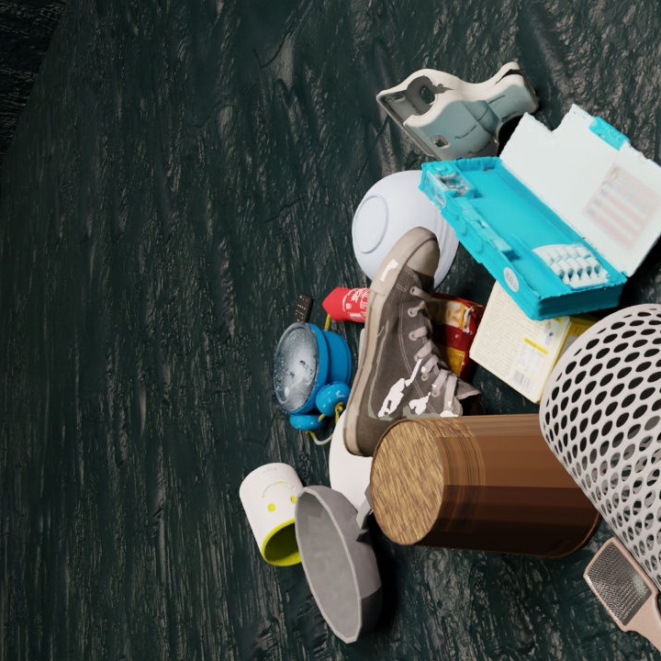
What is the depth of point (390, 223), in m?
0.920
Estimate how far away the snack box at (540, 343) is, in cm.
76.4
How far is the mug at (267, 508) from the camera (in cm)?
107.6
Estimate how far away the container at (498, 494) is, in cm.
72.3
